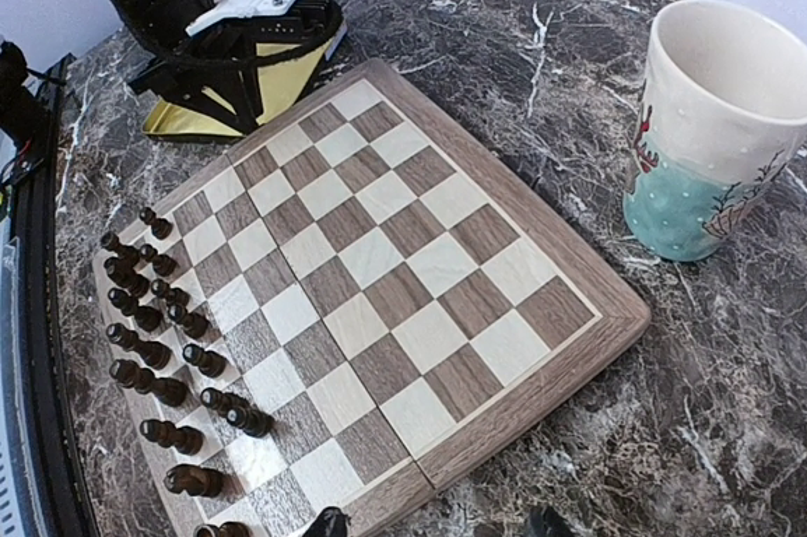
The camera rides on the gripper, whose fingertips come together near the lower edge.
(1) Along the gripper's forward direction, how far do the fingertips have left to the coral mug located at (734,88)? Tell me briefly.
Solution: About 18.0 centimeters, forward only.
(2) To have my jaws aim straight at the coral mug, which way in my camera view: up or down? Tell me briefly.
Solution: Go up to aim at the coral mug.
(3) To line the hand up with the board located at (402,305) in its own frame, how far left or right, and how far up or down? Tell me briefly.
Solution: Shift 1.9 centimeters left and 3.4 centimeters down.
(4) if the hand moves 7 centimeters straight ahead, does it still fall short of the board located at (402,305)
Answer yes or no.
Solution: yes
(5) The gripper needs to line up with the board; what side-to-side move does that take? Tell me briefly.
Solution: Estimate: 1.9 centimeters left.
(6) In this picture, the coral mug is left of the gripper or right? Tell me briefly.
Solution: Right, as far as I can tell.
